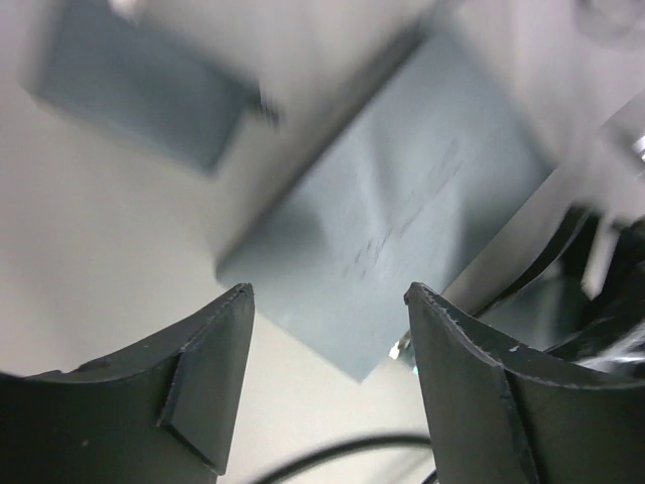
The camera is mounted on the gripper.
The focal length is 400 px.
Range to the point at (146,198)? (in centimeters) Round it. 18 cm
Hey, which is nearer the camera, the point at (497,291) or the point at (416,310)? the point at (416,310)
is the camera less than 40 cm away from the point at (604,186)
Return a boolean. true
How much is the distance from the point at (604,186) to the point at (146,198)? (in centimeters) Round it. 27 cm
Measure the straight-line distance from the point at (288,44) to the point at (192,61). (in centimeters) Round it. 5 cm
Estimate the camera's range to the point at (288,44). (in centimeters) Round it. 18 cm
